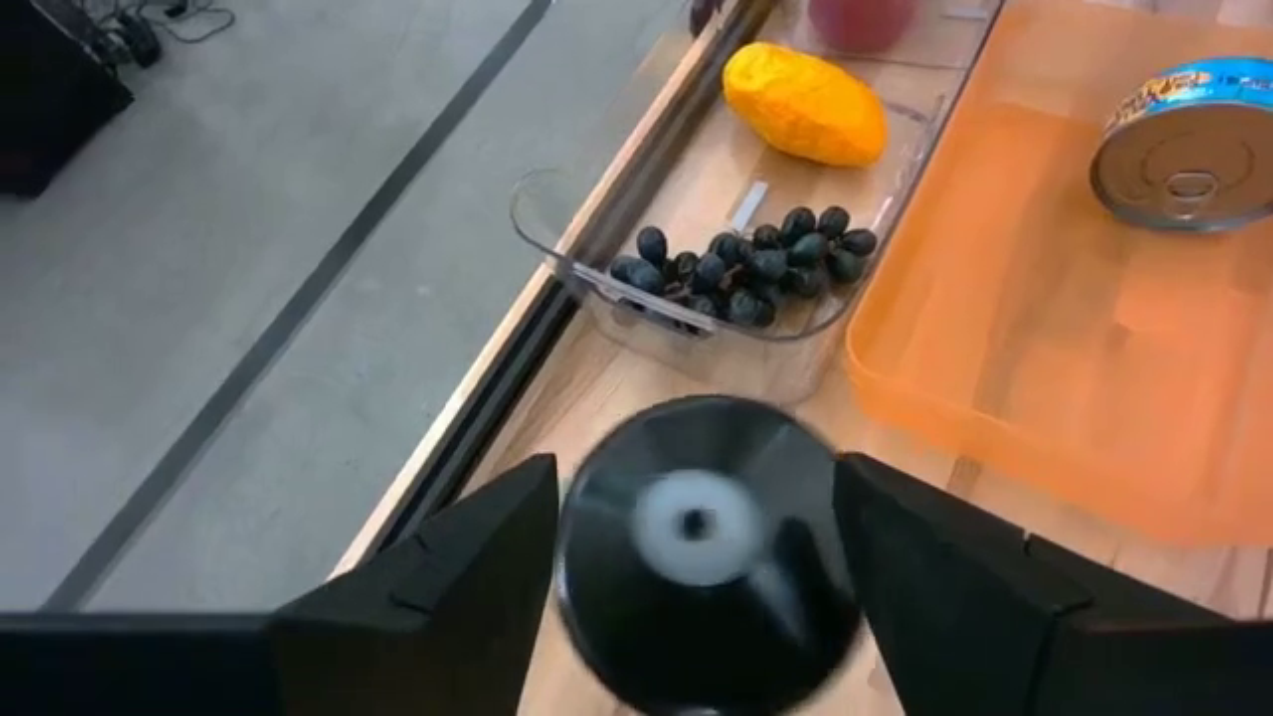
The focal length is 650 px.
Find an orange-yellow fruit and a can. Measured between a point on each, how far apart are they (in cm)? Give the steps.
Orange-yellow fruit: at (810, 108), depth ≈ 37.7 cm
Can: at (1182, 166), depth ≈ 31.7 cm
Offset across the image ≈ 17.8 cm
Depth offset = 37.7 − 31.7 = 6.0 cm
Total distance = √(offset across the image² + depth offset²) = √(17.8² + 6.0²) = 18.8 cm
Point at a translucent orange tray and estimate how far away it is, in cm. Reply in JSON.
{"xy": [1059, 339], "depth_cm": 33.8}
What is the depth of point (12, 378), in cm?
170.0
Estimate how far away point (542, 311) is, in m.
0.390
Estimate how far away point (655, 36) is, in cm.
172.3
